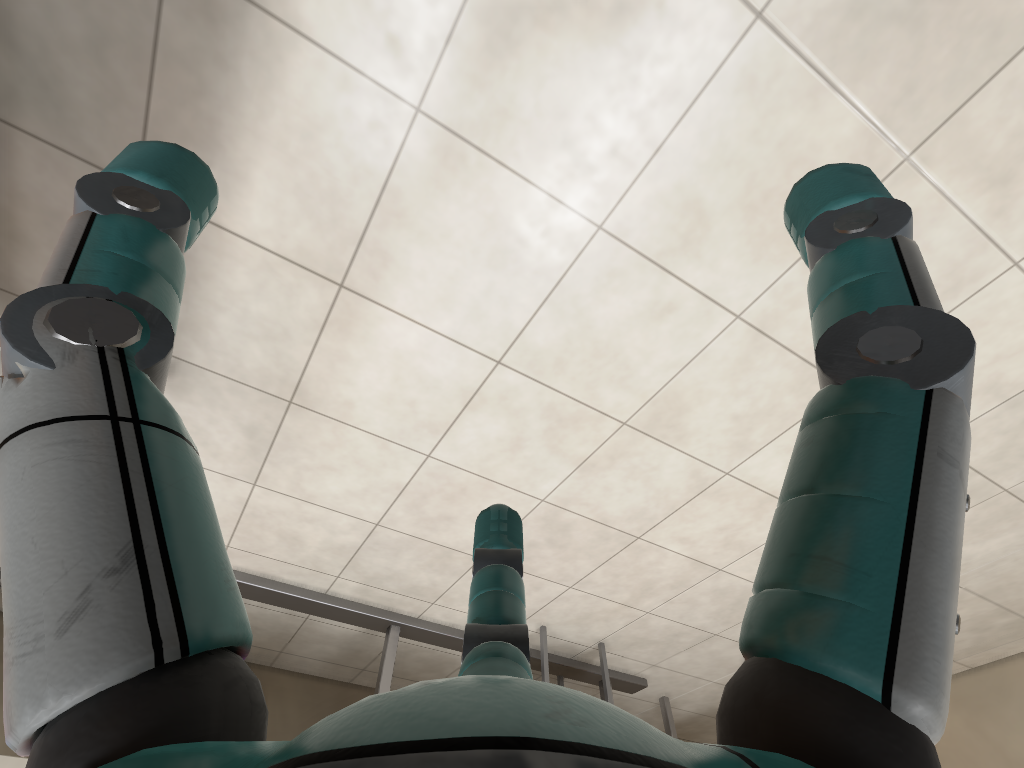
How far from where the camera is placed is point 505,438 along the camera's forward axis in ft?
5.593

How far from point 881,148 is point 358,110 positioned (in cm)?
117.7

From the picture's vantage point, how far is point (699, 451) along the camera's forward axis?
174.8 centimetres

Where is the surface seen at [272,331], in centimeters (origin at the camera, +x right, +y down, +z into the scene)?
(-70.1, -15.4, 141.9)

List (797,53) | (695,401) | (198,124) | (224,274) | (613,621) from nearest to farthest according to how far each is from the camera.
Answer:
(797,53)
(198,124)
(224,274)
(695,401)
(613,621)

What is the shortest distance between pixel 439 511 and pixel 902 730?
2.021 meters

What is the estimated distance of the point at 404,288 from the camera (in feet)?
4.363

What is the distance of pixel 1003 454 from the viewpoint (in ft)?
5.768

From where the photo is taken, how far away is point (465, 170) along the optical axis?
3.720ft

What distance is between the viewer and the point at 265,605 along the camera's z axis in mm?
2484

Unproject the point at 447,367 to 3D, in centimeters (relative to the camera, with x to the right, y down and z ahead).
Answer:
(-20.0, -5.1, 150.4)

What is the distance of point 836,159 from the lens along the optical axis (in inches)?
44.03

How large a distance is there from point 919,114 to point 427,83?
1.070 metres

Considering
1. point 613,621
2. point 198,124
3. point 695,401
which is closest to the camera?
point 198,124

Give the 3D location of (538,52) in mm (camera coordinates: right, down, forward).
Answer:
(54, -675, 988)

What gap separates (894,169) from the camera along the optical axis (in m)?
1.132

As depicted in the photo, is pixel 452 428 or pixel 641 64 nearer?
pixel 641 64

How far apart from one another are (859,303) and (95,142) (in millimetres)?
1521

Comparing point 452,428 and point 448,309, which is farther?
point 452,428

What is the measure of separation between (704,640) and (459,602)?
4.687 ft

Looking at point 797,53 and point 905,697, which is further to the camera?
point 797,53

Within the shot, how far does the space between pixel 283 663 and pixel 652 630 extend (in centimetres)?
221.0

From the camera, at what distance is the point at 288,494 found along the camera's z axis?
1.905 m
